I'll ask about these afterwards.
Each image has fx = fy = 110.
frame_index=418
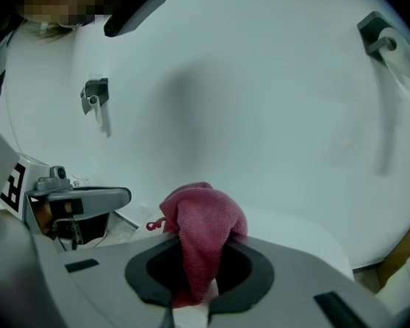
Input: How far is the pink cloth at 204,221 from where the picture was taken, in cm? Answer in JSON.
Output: {"value_cm": 7.7}
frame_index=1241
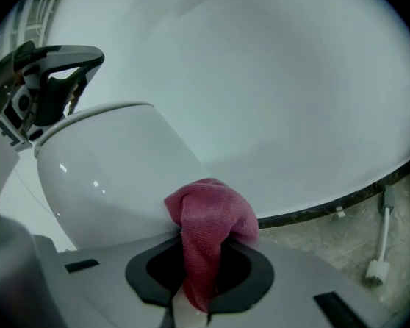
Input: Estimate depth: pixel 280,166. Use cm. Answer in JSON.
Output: {"value_cm": 28.4}
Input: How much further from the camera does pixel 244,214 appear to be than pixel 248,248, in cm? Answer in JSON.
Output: {"value_cm": 2.7}
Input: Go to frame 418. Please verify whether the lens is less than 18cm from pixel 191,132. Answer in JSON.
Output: {"value": false}
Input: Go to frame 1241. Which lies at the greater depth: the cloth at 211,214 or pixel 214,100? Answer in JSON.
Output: {"value": "pixel 214,100"}
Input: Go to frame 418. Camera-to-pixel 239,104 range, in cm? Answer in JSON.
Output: {"value_cm": 24.5}
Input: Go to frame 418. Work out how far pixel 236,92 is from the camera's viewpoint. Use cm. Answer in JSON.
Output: {"value_cm": 23.8}
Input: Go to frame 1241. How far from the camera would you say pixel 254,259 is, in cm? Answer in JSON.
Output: {"value_cm": 4.7}
